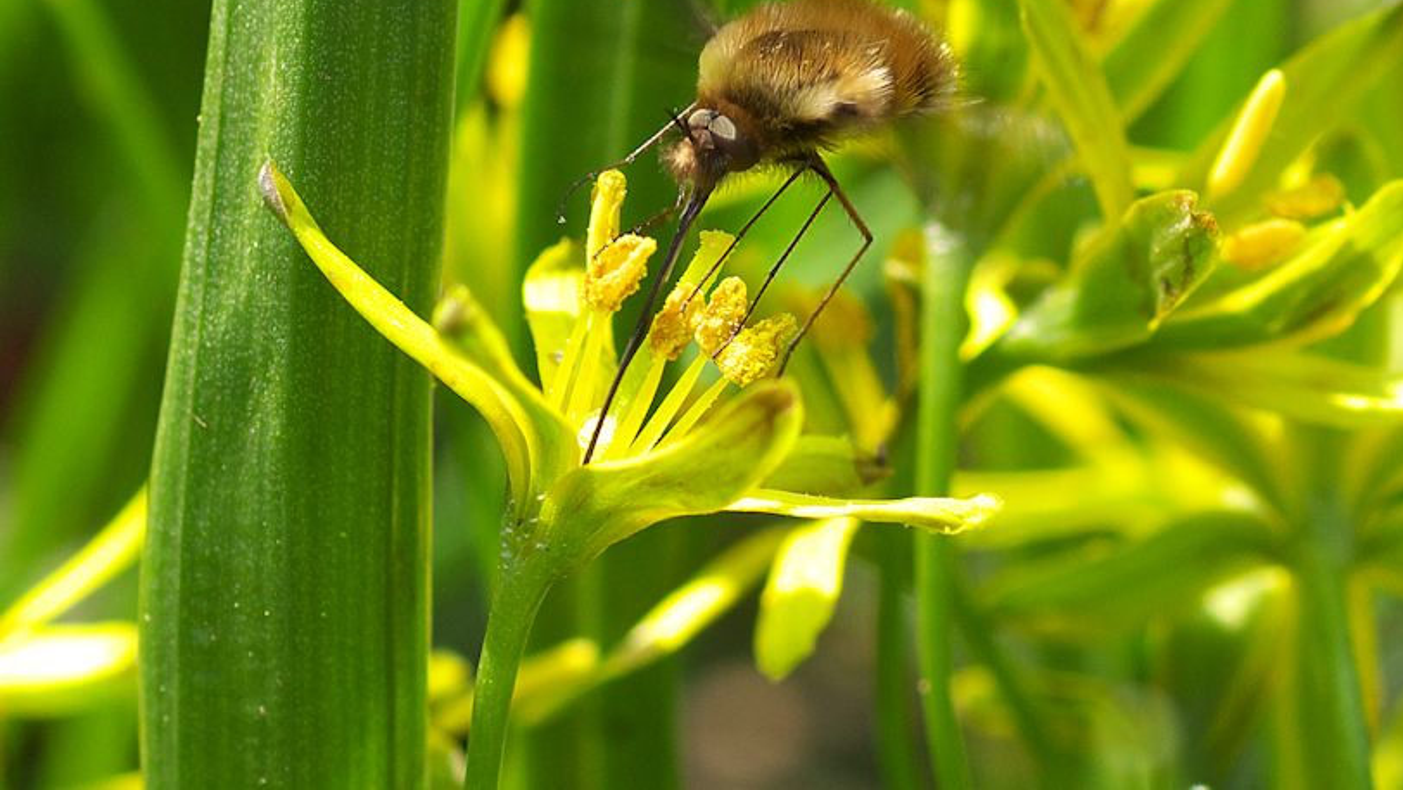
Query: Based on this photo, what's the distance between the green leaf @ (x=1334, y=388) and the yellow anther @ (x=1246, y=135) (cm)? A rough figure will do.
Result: 1
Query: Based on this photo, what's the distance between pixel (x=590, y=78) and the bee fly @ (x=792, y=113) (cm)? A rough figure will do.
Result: 1
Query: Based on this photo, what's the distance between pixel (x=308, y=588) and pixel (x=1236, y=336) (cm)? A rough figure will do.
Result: 3
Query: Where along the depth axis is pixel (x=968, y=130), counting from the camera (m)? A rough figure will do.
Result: 0.08
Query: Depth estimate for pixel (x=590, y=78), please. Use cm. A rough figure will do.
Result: 8
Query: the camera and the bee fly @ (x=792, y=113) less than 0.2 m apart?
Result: Yes
